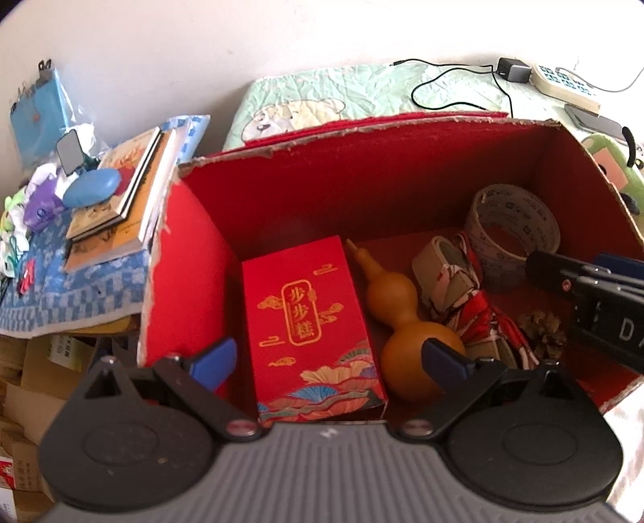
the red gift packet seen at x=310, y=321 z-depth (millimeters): 203
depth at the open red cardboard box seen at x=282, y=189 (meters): 0.21
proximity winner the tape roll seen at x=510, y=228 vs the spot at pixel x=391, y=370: spot at pixel x=391, y=370
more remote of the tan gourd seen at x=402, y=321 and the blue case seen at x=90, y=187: blue case
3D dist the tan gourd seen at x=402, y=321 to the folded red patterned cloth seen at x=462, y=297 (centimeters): 5
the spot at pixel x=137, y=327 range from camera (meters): 0.30
